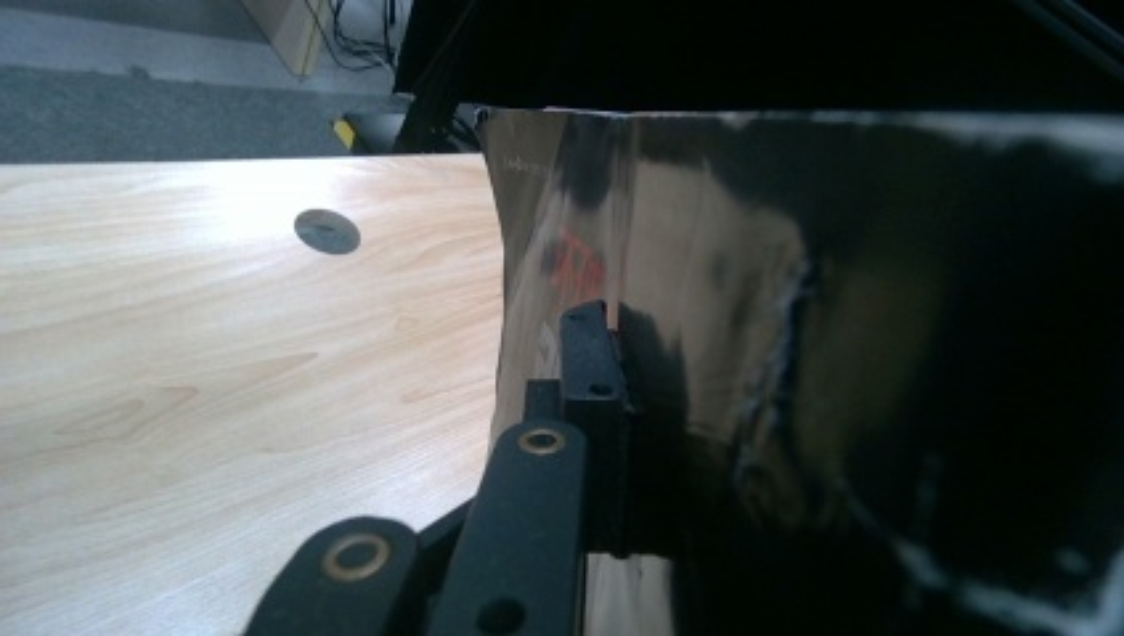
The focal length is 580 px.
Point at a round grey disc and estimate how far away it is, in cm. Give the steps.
Location: (327, 229)
Endpoints: (295, 231), (359, 231)
Size in pixels = 359 - 295 = 64 px
True size ≈ 4.7 cm
Distance from the camera = focal length * true size / size in pixels = 580 * 4.7 / 64 = 42.6 cm
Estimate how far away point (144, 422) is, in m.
0.30
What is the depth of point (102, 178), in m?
0.38
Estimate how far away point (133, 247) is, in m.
0.36
